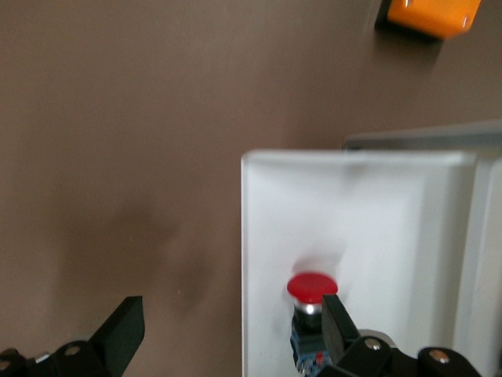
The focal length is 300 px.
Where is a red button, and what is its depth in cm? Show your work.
Location: (311, 286)
Endpoints: (287, 286), (337, 289)
Size in pixels = √((337 - 287)² + (289 - 286)²) = 50 px
Physical size ≈ 3.7 cm
Distance from the camera = focal length × physical size / size in pixels = 300 × 3.7 / 50 = 22.2 cm
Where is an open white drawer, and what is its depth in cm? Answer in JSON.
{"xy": [267, 235], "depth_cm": 23.4}
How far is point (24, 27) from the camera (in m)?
0.341
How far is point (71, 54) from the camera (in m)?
0.349
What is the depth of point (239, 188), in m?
0.390
